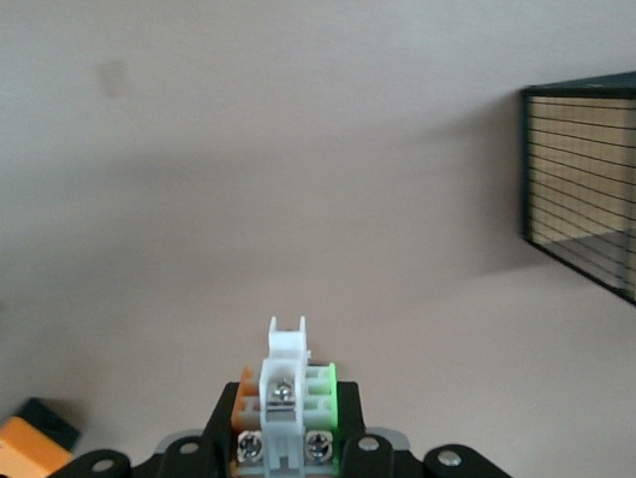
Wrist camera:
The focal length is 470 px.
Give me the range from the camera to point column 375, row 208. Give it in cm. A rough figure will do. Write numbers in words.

forty-seven centimetres

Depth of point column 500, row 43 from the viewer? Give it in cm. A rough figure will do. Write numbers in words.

forty-three centimetres

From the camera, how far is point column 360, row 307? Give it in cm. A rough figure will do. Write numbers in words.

fifty centimetres

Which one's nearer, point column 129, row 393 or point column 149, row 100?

point column 149, row 100

